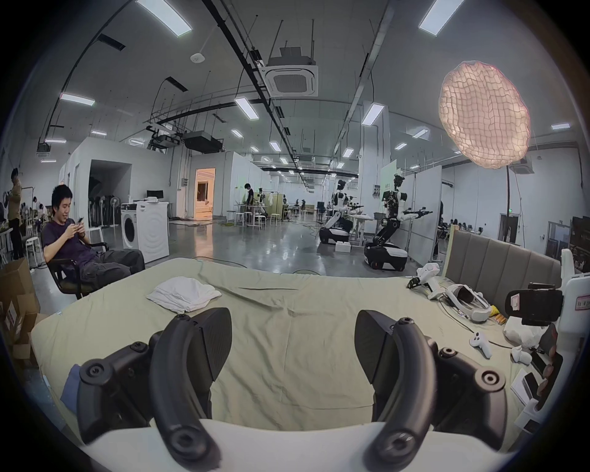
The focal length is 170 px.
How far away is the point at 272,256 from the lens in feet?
9.364

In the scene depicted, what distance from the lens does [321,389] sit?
0.293 m

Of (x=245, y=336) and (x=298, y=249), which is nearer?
(x=245, y=336)

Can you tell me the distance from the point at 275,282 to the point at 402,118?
746.3cm

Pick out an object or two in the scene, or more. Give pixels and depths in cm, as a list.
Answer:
- shirt (183, 294): 56.6 cm

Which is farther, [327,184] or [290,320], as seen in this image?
[327,184]

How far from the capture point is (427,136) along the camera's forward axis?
16.440 feet

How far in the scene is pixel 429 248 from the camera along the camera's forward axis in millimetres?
2336

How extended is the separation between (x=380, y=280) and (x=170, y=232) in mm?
5047

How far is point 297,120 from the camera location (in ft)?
19.865

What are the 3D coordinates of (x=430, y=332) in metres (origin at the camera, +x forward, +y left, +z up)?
(0.449, -0.501, -0.353)

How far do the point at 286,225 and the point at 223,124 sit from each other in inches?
198.00

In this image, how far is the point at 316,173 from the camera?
6.771 m

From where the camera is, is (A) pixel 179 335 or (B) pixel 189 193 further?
(B) pixel 189 193

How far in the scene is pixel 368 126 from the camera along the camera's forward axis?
511.2 centimetres

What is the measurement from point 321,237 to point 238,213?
3.478 m

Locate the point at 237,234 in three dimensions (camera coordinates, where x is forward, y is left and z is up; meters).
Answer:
(4.395, 1.511, 0.058)

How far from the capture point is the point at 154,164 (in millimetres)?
4889
